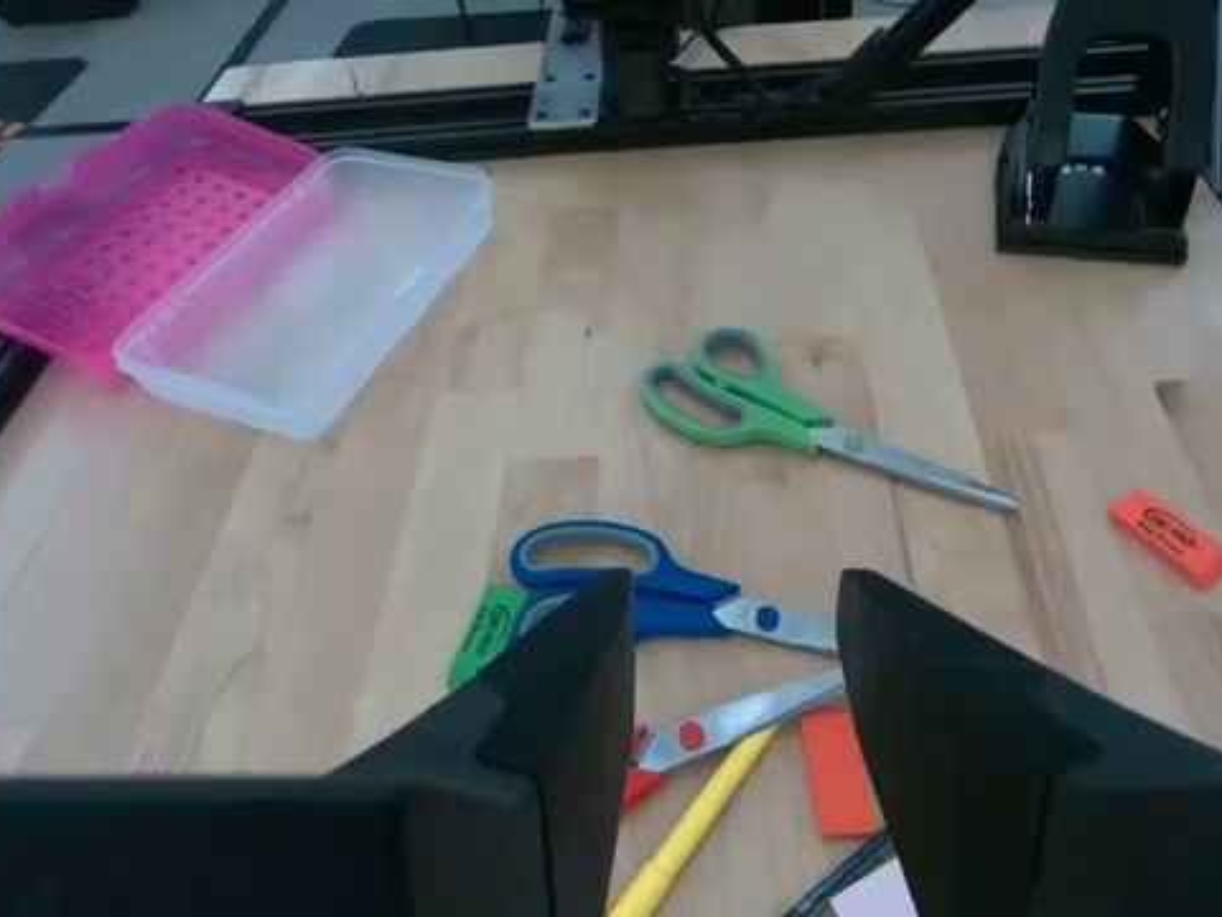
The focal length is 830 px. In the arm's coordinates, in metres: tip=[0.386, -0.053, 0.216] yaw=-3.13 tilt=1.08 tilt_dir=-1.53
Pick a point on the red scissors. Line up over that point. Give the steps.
Red scissors: pixel (668, 747)
Going straight down, the gripper lands: below the image
Error right in the image ~ -0.024 m
Error up in the image ~ 0.069 m
Image right, in the arm's axes = (cos(yaw), sin(yaw)) = (cos(-3.13), sin(-3.13)) = (-1.000, -0.012)
Image up, in the arm's axes = (-sin(yaw), cos(yaw)) = (0.012, -1.000)
Move = error right * image right + error up * image up = -0.024 * (-1.000, -0.012) + 0.069 * (0.012, -1.000) = (0.025, -0.069) m
New position = tip + move = (0.386, -0.053) + (0.025, -0.069) = (0.411, -0.122) m
Length of the move = sqrt(0.025**2 + (-0.069)**2) = 0.073 m
Lined up to begin with (within 0.02 m)? 0.073 >= 0.02, so no
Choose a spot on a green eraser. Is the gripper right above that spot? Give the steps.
Green eraser: pixel (502, 599)
Going straight down, the gripper lands: below the image
Error right in the image ~ -0.096 m
Error up in the image ~ 0.138 m
Image right, in the arm's axes = (cos(yaw), sin(yaw)) = (cos(-3.13), sin(-3.13)) = (-1.000, -0.012)
Image up, in the arm's axes = (-sin(yaw), cos(yaw)) = (0.012, -1.000)
Move = error right * image right + error up * image up = -0.096 * (-1.000, -0.012) + 0.138 * (0.012, -1.000) = (0.098, -0.137) m
New position = tip + move = (0.386, -0.053) + (0.098, -0.137) = (0.484, -0.190) m
Length of the move = sqrt(0.098**2 + (-0.137)**2) = 0.168 m
Lined up (within 0.02 m)? 0.168 >= 0.02, so no
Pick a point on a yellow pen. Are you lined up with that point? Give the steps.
Yellow pen: pixel (729, 775)
Going straight down, the gripper lands: below the image
Error right in the image ~ -0.001 m
Error up in the image ~ 0.059 m
Image right, in the arm's axes = (cos(yaw), sin(yaw)) = (cos(-3.13), sin(-3.13)) = (-1.000, -0.012)
Image up, in the arm's axes = (-sin(yaw), cos(yaw)) = (0.012, -1.000)
Move = error right * image right + error up * image up = -0.001 * (-1.000, -0.012) + 0.059 * (0.012, -1.000) = (0.002, -0.059) m
New position = tip + move = (0.386, -0.053) + (0.002, -0.059) = (0.388, -0.112) m
Length of the move = sqrt(0.002**2 + (-0.059)**2) = 0.059 m
Lined up (within 0.02 m)? 0.059 >= 0.02, so no
